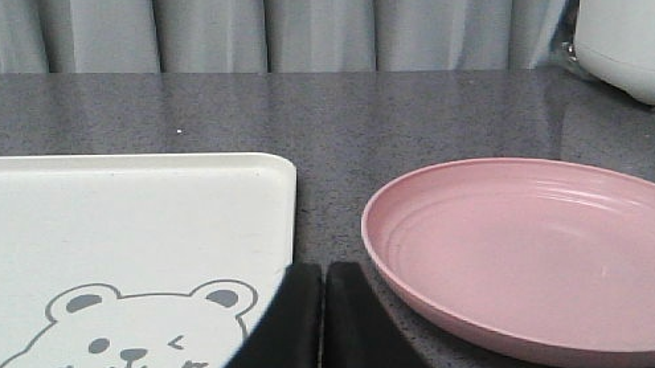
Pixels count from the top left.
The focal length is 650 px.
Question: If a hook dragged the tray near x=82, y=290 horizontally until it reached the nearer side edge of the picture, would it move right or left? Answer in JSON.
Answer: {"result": "left"}

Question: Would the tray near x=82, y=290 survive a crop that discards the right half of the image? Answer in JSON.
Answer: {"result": "yes"}

